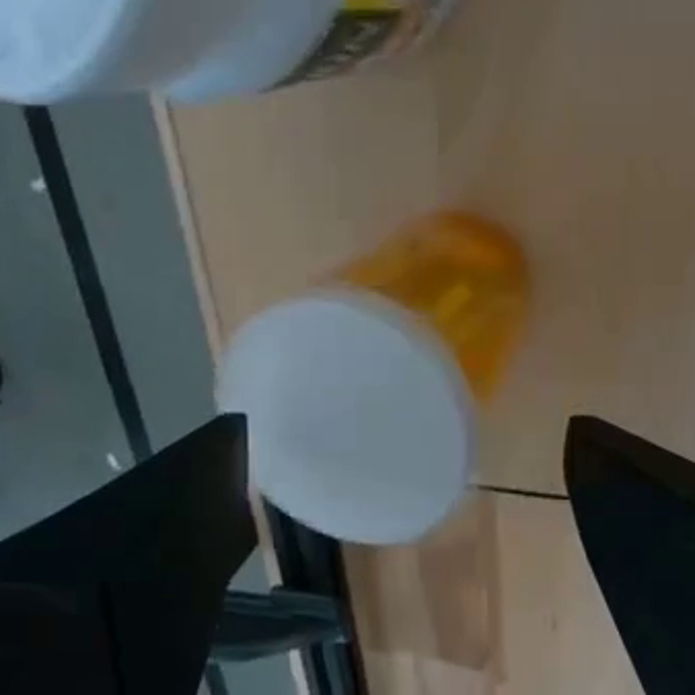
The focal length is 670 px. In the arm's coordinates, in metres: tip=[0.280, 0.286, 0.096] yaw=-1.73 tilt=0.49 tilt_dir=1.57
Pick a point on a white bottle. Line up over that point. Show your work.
White bottle: pixel (140, 9)
Going straight down, the gripper lands at: (421, 449)
Error right in the picture ≈ -0.020 m
Error up in the picture ≈ 0.065 m
Picture right, in the arm's axes = (cos(yaw), sin(yaw)) = (cos(-1.73), sin(-1.73)) = (-0.159, -0.987)
Picture up, in the arm's axes = (-sin(yaw), cos(yaw)) = (0.987, -0.159)
Move = error right × picture right + error up × picture up = -0.020 × (-0.159, -0.987) + 0.065 × (0.987, -0.159) = (0.067, 0.009) m
Target = tip + move = (0.280, 0.286) + (0.067, 0.009) = (0.347, 0.295) m
Length of the move = √(0.067² + 0.009²) = 0.068 m
Lined up to begin with (within 0.02 m)? 0.068 ≥ 0.02, so no
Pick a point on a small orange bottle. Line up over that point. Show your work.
Small orange bottle: pixel (387, 377)
Going straight down, the gripper lands at: (421, 449)
Error right in the picture ≈ -0.003 m
Error up in the picture ≈ 0.017 m
Picture right, in the arm's axes = (cos(yaw), sin(yaw)) = (cos(-1.73), sin(-1.73)) = (-0.159, -0.987)
Picture up, in the arm's axes = (-sin(yaw), cos(yaw)) = (0.987, -0.159)
Move = error right × picture right + error up × picture up = -0.003 × (-0.159, -0.987) + 0.017 × (0.987, -0.159) = (0.017, 0.000) m
Target = tip + move = (0.280, 0.286) + (0.017, 0.000) = (0.297, 0.286) m
Length of the move = √(0.017² + 0.000²) = 0.017 m
Lined up to begin with (within 0.02 m)? 0.017 < 0.02, so yes
